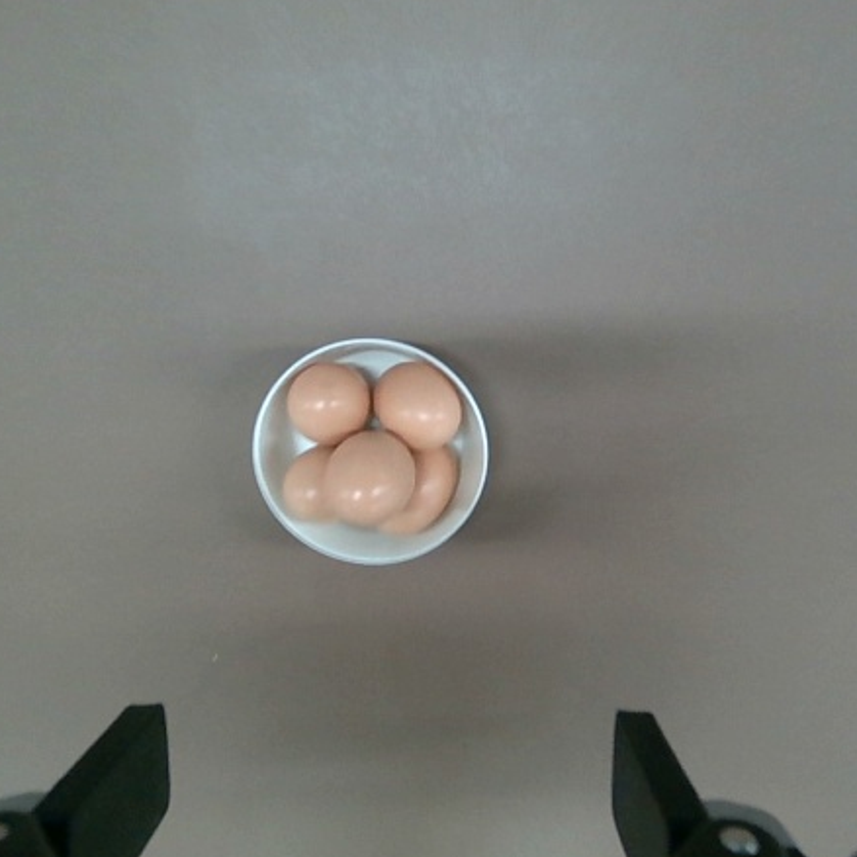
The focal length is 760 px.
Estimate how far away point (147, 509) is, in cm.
44.0
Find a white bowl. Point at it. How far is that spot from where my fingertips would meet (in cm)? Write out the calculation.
Where the fingertips would meet: at (397, 726), depth ≈ 16.4 cm
White bowl: at (274, 443), depth ≈ 39.8 cm
Forward = object depth − fingertip depth = 39.8 − 16.4 = 23.4 cm
Right of the fingertips ≈ -8.0 cm
Down from the fingertips ≈ -6.4 cm
Straight-line distance = √(forward² + right² + down²) = √(23.4² + (-8.0)² + (-6.4)²) = 25.5 cm
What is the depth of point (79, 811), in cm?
11.4
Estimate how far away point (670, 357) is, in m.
0.415
